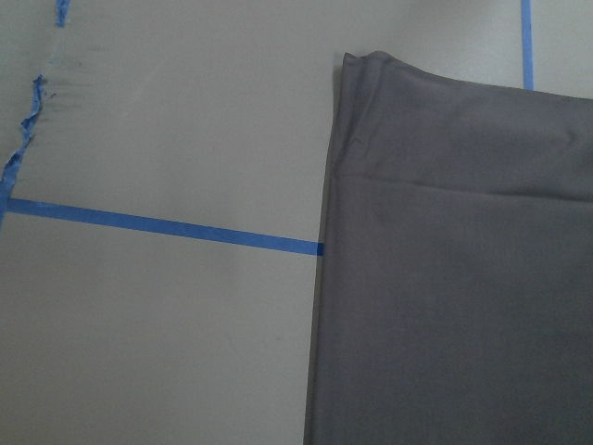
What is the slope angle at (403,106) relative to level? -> about 1°
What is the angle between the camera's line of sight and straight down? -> about 17°
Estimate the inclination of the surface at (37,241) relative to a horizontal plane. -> about 0°
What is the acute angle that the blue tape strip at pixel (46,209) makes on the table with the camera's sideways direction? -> about 7°
